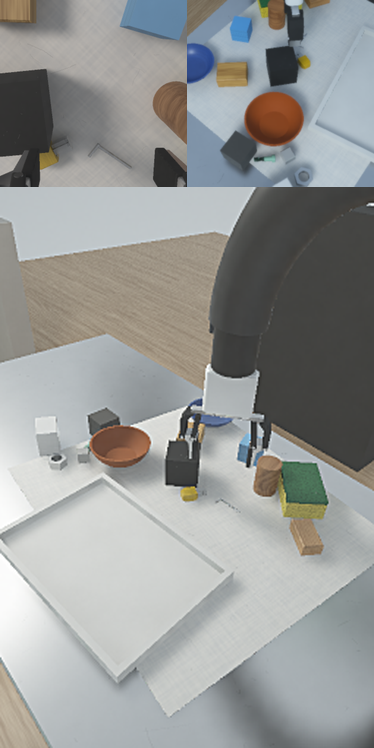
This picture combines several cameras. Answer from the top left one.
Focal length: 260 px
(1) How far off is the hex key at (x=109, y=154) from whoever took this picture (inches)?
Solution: 9.0
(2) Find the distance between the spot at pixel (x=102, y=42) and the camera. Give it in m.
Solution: 0.209
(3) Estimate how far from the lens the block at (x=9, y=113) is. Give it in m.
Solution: 0.165
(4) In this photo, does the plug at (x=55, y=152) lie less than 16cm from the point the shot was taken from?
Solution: No
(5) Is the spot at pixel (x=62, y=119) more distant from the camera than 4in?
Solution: Yes
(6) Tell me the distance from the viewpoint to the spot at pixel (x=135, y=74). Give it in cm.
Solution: 21.7
